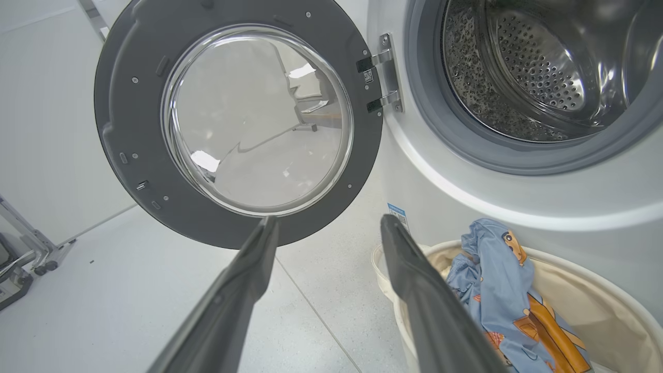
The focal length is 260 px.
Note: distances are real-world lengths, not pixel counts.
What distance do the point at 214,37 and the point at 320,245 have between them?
70.4 centimetres

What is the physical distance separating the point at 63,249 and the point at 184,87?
6.386 ft

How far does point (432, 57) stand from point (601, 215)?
1.108 feet

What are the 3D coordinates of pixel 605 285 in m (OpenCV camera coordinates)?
(0.355, 0.127, 0.303)

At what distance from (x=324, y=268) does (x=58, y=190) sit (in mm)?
1574

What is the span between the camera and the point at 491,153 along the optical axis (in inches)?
16.21

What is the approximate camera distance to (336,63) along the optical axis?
16.81 inches

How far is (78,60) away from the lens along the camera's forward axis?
45.25 inches

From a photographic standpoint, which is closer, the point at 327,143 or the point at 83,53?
the point at 327,143

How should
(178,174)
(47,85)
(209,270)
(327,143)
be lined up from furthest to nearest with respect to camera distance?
(47,85) > (209,270) > (327,143) > (178,174)

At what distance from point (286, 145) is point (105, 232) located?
1.88 metres

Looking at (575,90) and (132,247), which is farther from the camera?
(132,247)

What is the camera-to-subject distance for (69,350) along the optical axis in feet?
2.63

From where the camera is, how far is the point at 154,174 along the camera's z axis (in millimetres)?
378

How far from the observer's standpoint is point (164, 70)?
1.131ft

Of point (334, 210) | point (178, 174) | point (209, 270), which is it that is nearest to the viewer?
point (178, 174)

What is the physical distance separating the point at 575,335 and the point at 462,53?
22.31 inches

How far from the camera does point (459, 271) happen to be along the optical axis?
0.41 meters

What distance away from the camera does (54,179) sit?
1301 mm

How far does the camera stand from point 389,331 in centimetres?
56.3

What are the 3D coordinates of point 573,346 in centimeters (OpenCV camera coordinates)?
(32.4, 21.1, 31.4)

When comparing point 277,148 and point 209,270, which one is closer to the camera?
point 277,148

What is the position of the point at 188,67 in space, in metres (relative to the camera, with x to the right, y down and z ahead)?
(-0.198, -0.168, 0.354)
